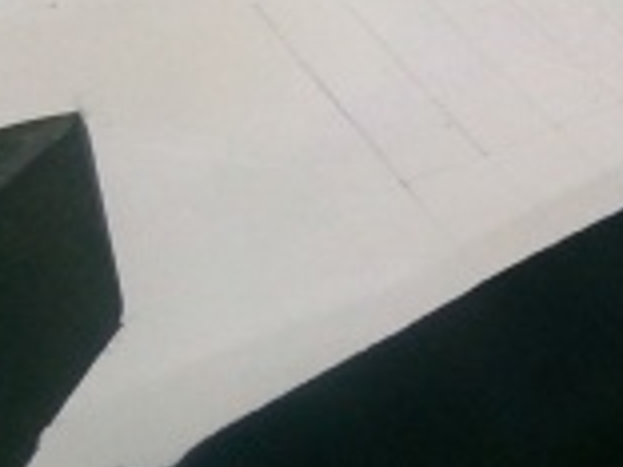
Is the surface at 553,433 more than 32 cm from where the picture was taken? True or false? -> false
Is the surface at 157,461 more than 40 cm from where the picture was taken? True or false? -> false
Is the surface at 133,137 more than 50 cm from where the picture was taken? True or false? -> false
Is the surface at 81,297 more than 5 cm from where the picture was taken? True or false? -> true
Is the surface at 229,81 more than 70 cm from where the picture was taken? True or false? -> false
Is the surface at 565,377 more than 10 cm from where the picture was taken? True or false? -> true
What is the distance between the camera and the surface at 449,361? Round it. Reply in plain English. -> In camera coordinates, the surface at 449,361 has a depth of 20 cm.
